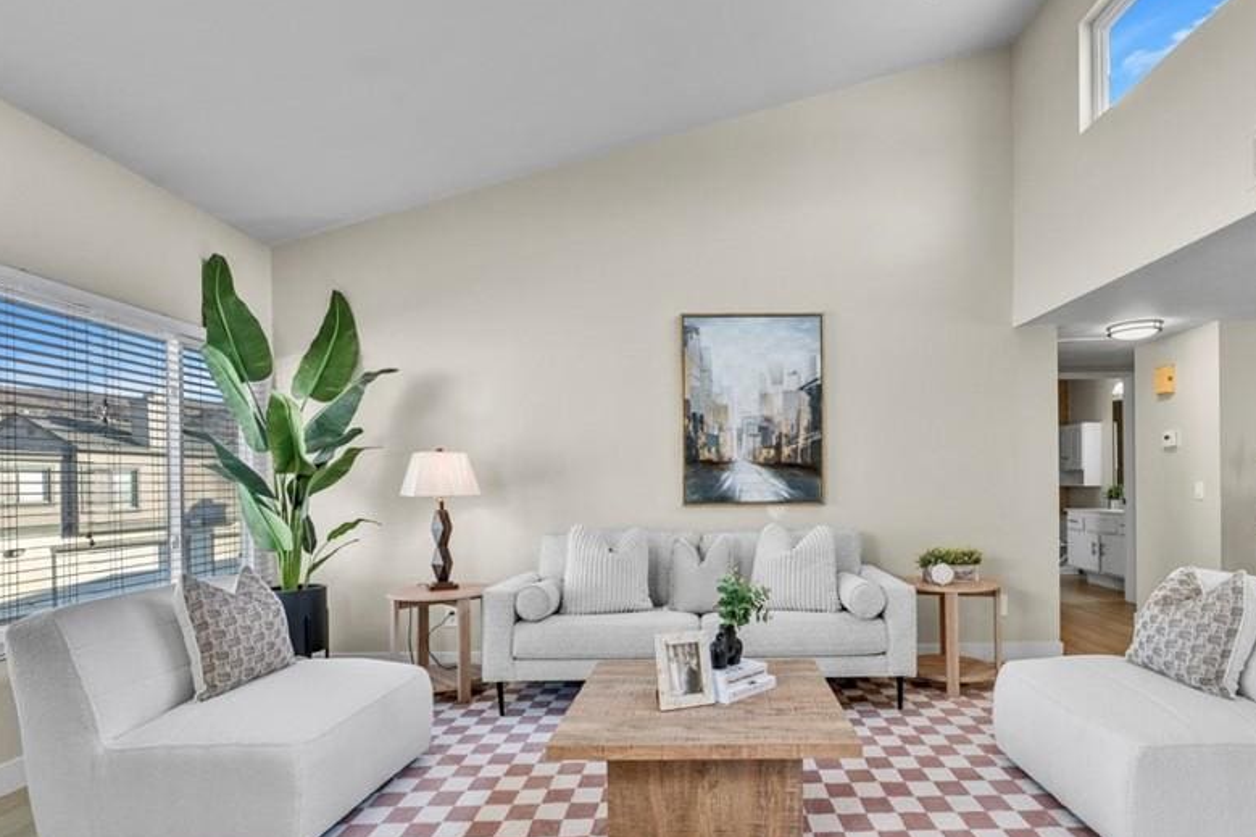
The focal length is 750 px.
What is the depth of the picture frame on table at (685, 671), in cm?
265.0
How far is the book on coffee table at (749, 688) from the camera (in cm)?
269.7
